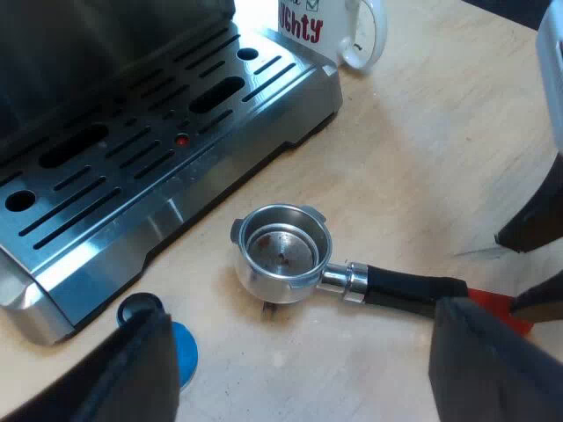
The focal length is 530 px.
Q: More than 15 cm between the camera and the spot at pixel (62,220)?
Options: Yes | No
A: Yes
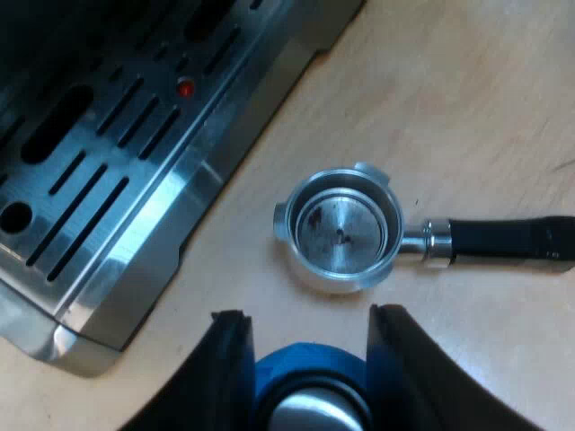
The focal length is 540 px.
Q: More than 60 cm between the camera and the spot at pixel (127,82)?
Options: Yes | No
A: No
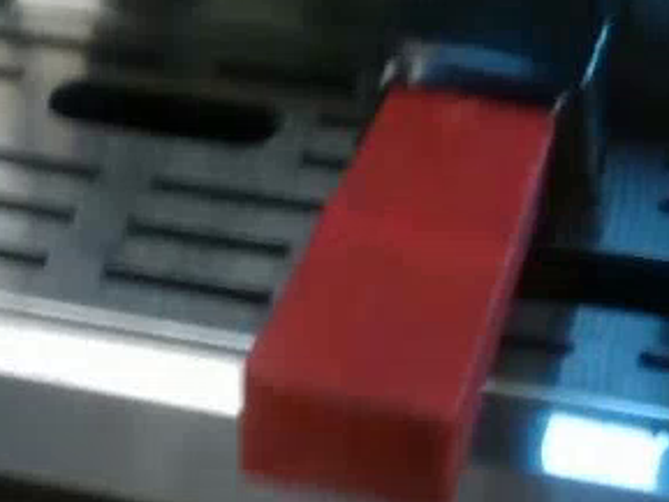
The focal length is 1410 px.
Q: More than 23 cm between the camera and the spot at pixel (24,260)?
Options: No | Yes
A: Yes
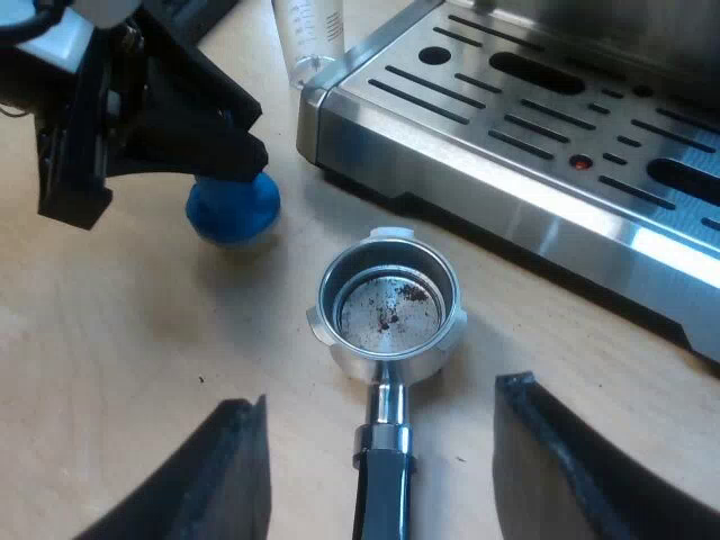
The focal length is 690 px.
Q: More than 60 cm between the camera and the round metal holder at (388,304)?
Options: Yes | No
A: No
